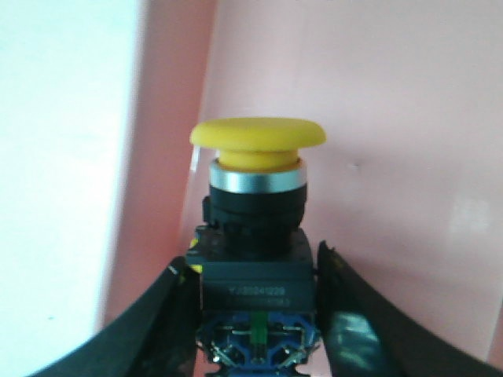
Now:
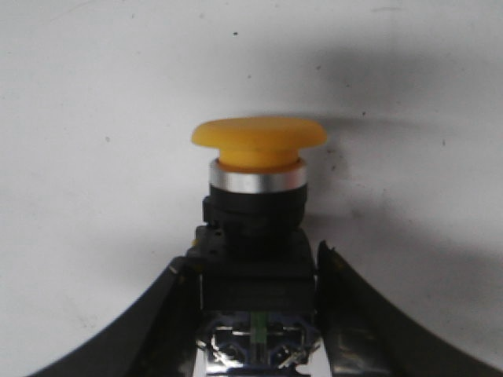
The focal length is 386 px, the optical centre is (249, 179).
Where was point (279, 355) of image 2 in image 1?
moved
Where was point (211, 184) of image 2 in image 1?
moved
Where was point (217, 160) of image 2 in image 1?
moved
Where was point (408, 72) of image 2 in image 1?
[10, 117]
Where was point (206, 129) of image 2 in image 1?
moved
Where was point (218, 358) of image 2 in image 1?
moved
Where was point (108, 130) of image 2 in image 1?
out of view
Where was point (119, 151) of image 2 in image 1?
out of view
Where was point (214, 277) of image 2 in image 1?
moved
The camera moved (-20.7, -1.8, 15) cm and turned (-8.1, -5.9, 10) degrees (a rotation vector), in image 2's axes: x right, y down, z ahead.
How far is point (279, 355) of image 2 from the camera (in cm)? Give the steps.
Same point in image 1: it moved, so can't triangulate
Depth ≈ 11.5 cm
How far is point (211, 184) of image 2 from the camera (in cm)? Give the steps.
Same point in image 1: it moved, so can't triangulate
Depth ≈ 11.2 cm
